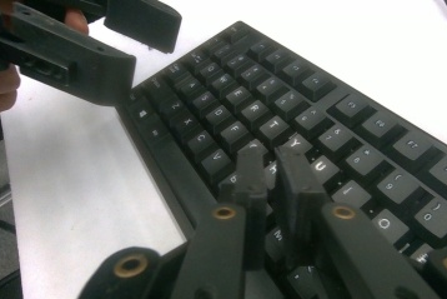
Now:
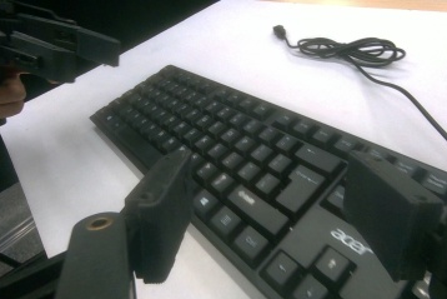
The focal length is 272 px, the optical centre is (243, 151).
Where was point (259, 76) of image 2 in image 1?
[397, 66]
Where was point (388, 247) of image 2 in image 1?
on the gripper
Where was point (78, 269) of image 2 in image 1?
on the gripper
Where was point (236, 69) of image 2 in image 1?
[350, 43]
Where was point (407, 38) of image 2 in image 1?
out of view
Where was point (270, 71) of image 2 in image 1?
[417, 59]
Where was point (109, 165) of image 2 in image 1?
[140, 204]
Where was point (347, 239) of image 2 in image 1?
out of view
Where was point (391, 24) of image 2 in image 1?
out of view
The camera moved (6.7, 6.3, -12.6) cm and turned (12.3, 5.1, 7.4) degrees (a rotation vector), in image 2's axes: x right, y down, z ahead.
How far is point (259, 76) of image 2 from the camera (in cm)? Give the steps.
Match in image 1: (397, 66)
Lens distortion: small
With the camera's turn undone = (397, 66) rotated by (-12.3, -5.1, -7.4) degrees = (353, 113)
Disparity in x = 353 − 259 = 94 px
Pixels from centre = 353 − 243 = 110 px
Depth = (focal length × move right − pixels from centre × move ahead) / disparity = (272 × 6.7 − 110 × (-12.6)) / 94 = (1822.4 − (-1386)) / 94 = 3208.4 / 94 = 34.1 cm
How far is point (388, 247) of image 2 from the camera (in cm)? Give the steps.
Match in image 1: it moves with the camera, so can't triangulate
Estimated depth ≈ 7.2 cm
